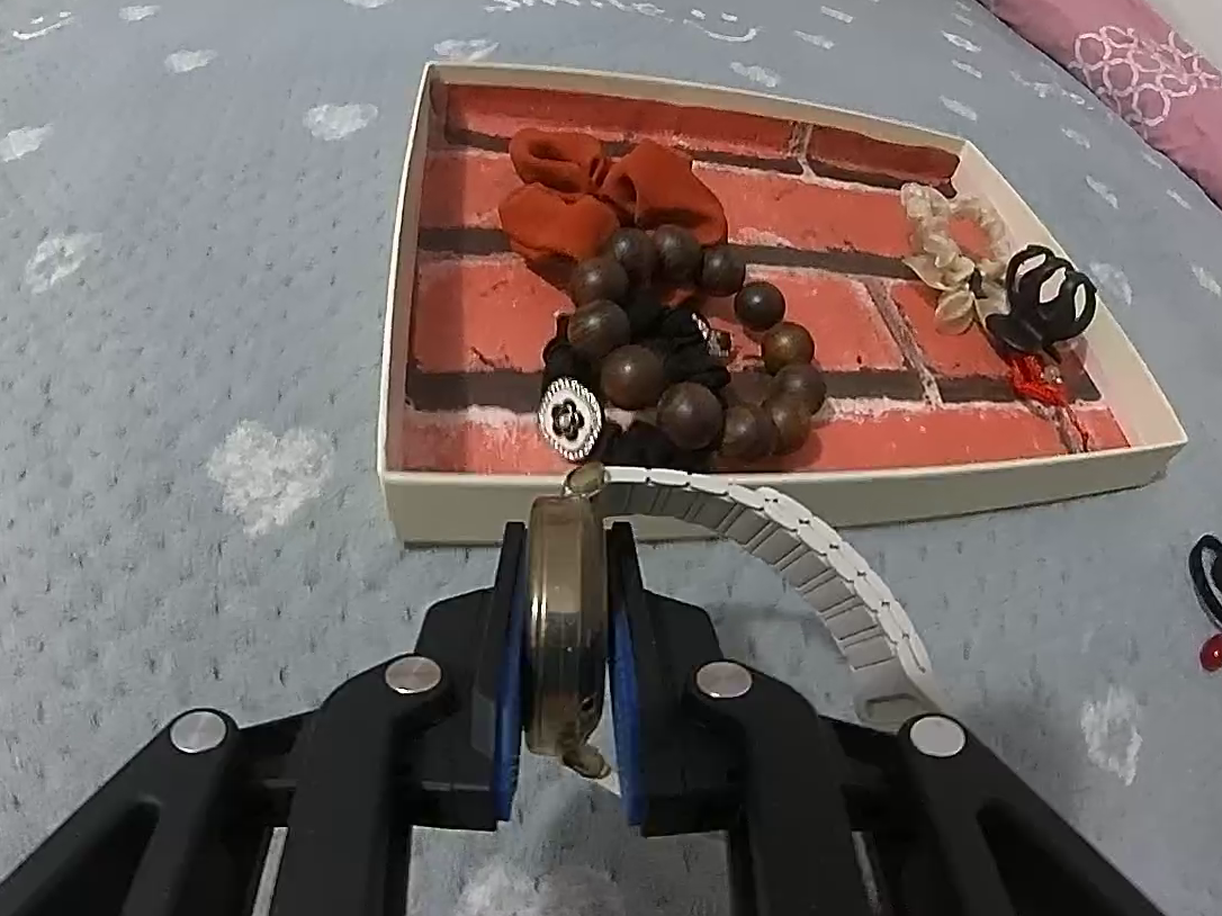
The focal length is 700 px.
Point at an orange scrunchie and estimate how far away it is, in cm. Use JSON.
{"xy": [568, 203], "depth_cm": 25.0}
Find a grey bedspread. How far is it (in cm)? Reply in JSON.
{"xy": [25, 350], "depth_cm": 20.6}
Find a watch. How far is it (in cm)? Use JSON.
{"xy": [568, 654], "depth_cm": 8.9}
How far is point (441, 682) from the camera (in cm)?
7.3
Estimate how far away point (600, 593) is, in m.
0.094
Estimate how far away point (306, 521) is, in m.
0.187
